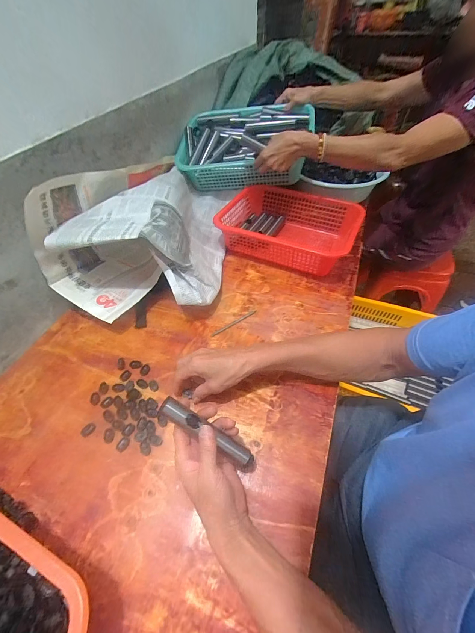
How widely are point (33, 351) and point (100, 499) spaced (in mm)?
325

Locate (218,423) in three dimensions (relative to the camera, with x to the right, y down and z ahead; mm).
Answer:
(-26, 151, 358)

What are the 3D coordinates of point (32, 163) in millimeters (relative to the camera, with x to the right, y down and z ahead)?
(-347, -257, 442)

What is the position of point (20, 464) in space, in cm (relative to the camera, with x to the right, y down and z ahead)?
(-33.3, 22.9, 38.8)

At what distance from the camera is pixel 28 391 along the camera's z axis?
46.1 cm

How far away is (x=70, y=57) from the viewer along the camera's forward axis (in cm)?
79.4

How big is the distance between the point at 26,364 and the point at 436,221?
1.090 m

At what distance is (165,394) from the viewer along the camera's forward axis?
0.452 meters

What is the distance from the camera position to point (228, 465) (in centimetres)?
35.5

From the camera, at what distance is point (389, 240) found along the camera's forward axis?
88.1 cm

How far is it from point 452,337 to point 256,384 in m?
0.287

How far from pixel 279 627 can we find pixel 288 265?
0.601m

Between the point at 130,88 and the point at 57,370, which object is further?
the point at 130,88

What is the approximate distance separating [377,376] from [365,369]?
0.028 metres

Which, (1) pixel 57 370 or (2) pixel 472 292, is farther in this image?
(2) pixel 472 292

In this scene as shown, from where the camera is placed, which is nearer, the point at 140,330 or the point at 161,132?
the point at 140,330

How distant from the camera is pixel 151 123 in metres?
0.641

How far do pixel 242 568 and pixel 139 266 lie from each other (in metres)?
0.566

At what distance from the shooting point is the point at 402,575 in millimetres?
263

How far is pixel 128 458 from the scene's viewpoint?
1.269 ft

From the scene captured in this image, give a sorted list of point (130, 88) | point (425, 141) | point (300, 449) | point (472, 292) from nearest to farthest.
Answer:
1. point (300, 449)
2. point (425, 141)
3. point (130, 88)
4. point (472, 292)

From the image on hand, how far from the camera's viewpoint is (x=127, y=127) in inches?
23.30

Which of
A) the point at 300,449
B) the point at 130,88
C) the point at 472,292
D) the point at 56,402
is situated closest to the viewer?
the point at 300,449
